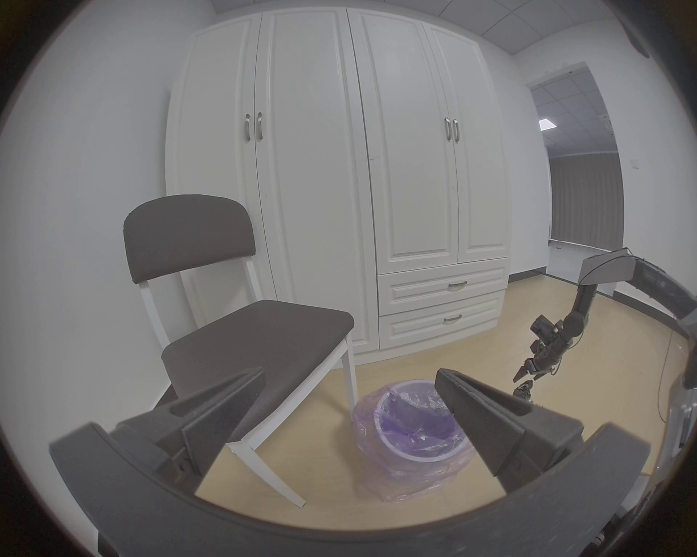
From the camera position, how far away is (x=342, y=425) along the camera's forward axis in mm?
554

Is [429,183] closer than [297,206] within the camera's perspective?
No

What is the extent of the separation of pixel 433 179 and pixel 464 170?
0.582ft

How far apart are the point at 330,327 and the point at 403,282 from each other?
0.46 meters

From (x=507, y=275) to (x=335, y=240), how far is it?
0.97m

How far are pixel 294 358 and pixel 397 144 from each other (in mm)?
778

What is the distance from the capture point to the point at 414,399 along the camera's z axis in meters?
0.42

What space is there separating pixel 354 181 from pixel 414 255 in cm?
37.6

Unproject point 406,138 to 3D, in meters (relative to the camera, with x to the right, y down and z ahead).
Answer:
(0.227, -0.551, 0.612)

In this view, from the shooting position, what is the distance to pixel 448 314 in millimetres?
864

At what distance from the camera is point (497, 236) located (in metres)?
0.80

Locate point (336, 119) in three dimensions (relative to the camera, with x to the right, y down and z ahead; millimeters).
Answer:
(-43, -583, 556)

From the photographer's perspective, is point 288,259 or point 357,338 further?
point 357,338

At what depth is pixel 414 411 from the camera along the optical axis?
40.8cm

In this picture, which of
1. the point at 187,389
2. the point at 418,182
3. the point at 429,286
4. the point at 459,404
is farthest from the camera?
the point at 429,286

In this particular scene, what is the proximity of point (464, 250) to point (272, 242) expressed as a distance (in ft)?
2.70

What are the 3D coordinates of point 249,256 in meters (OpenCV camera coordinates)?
(-0.339, -0.079, 0.603)

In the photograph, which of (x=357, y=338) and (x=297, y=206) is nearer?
(x=297, y=206)

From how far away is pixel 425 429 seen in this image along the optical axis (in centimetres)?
39.5

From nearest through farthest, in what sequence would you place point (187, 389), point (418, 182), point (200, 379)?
point (187, 389)
point (200, 379)
point (418, 182)

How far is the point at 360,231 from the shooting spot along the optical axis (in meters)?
0.69

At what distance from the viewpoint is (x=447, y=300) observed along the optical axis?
832 mm

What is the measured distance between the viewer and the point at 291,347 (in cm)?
34.3
